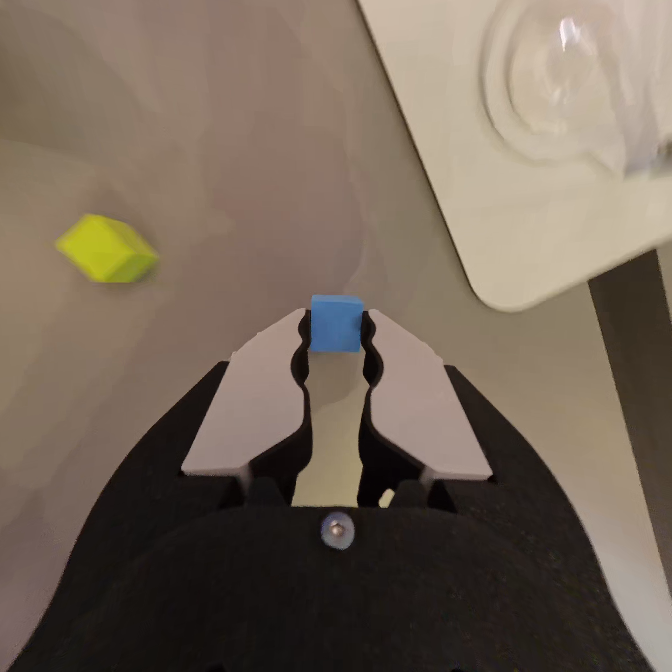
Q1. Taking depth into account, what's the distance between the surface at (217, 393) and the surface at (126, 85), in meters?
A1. 0.189 meters

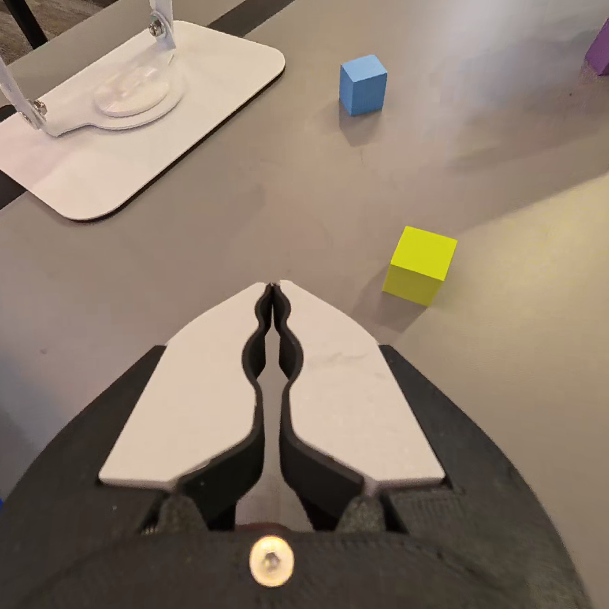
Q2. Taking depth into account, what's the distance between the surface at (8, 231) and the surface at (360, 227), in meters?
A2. 0.236 meters

